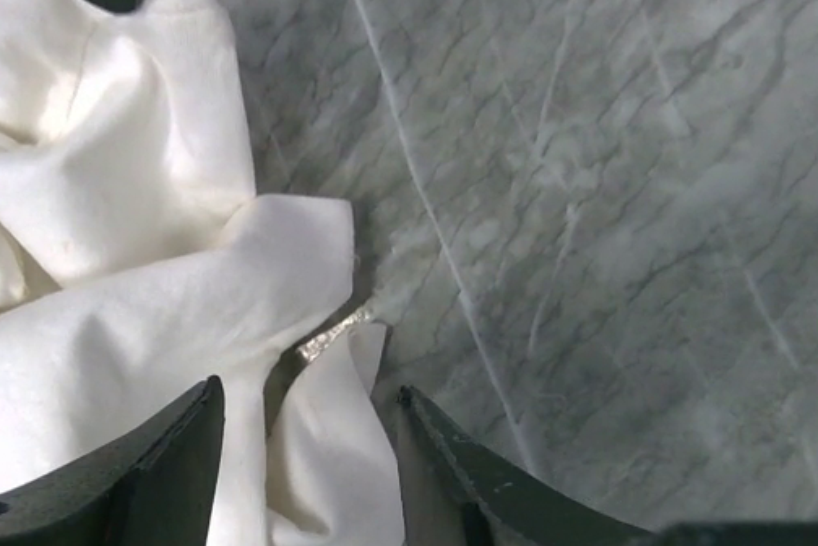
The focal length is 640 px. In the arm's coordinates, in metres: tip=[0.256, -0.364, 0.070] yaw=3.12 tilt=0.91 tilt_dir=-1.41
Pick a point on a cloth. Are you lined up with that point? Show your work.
Cloth: pixel (52, 246)
Spot straight below the gripper: (347, 382)
Error right in the picture ≈ -0.070 m
Error up in the picture ≈ 0.037 m
Picture right, in the arm's axes = (cos(yaw), sin(yaw)) = (cos(3.12), sin(3.12)) = (-1.000, 0.022)
Picture up, in the arm's axes = (-sin(yaw), cos(yaw)) = (-0.022, -1.000)
Move = error right × picture right + error up × picture up = -0.070 × (-1.000, 0.022) + 0.037 × (-0.022, -1.000) = (0.069, -0.039) m
Target = tip + move = (0.256, -0.364) + (0.069, -0.039) = (0.325, -0.403) m
Length of the move = √(0.069² + (-0.039)²) = 0.079 m
Lined up (within 0.02 m)? 0.079 ≥ 0.02, so no
